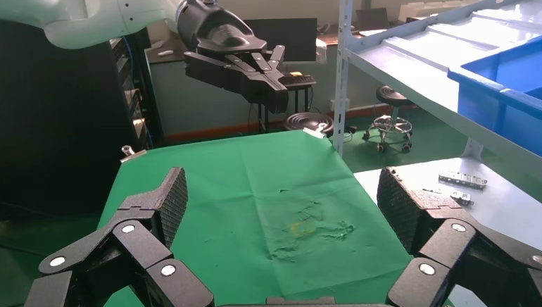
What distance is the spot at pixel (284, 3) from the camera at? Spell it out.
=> Two hundred forty-three centimetres.
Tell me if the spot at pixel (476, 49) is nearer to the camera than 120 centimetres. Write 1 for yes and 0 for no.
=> 1
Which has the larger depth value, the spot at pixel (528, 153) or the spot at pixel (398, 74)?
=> The spot at pixel (398, 74).
